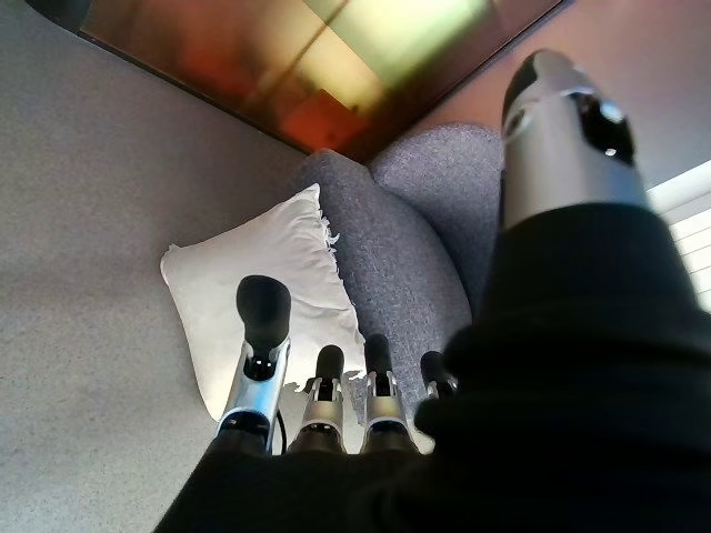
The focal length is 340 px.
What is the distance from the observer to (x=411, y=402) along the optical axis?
604 millimetres

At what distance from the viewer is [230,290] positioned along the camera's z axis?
0.618 meters

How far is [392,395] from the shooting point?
113 millimetres

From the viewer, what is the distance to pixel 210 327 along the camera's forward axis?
2.028ft

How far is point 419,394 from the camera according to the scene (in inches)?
24.36

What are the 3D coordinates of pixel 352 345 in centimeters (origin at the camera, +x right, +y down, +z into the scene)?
(0.8, 12.9, 58.5)

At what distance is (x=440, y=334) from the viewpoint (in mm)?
764

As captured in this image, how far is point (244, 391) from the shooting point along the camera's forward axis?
88 millimetres

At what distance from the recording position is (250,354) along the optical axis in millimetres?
90

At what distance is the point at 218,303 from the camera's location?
619mm
